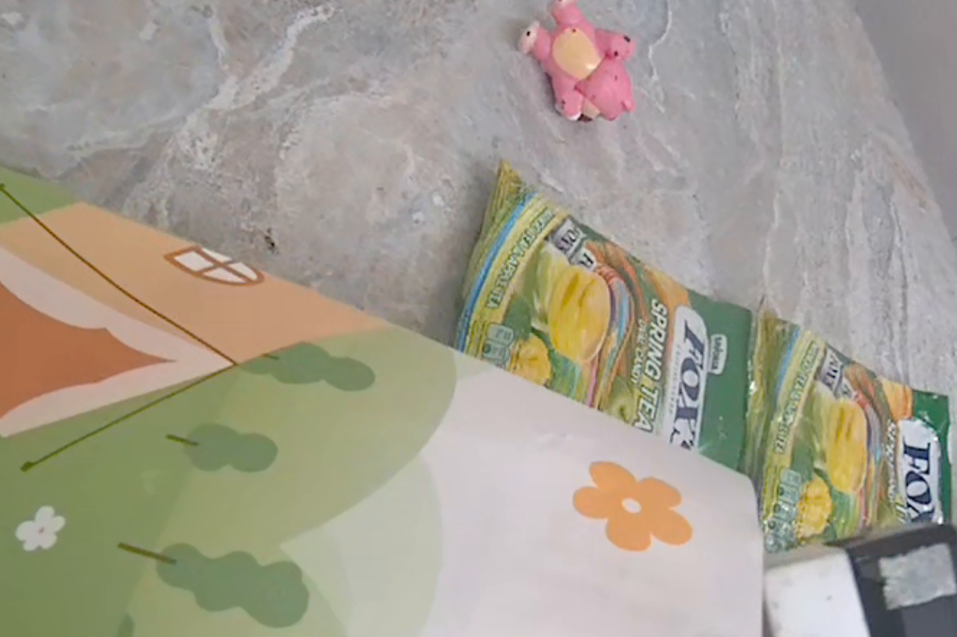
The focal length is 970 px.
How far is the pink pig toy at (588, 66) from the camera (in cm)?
48.5
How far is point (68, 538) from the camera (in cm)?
21.6
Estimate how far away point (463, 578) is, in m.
0.18
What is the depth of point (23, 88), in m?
0.38
